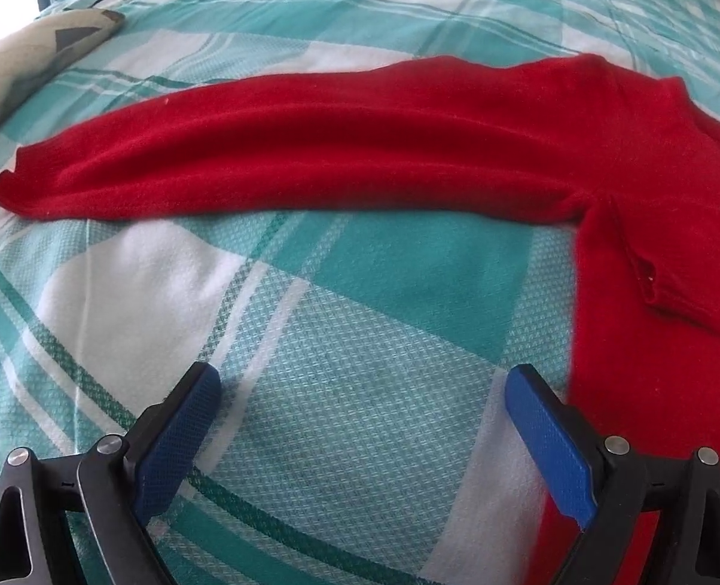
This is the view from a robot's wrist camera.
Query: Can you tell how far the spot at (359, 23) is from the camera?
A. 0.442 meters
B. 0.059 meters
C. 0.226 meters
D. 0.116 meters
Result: C.
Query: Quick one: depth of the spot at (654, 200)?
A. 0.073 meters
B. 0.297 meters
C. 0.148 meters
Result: C.
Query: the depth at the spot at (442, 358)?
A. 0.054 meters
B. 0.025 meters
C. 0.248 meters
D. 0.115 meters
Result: D.
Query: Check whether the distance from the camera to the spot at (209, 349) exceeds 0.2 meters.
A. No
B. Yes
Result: A.
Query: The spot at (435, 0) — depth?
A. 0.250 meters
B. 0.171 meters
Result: A.
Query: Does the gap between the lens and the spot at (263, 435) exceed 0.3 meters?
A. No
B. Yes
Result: A.
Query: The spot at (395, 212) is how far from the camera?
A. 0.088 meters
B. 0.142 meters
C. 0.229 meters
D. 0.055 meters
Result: B.
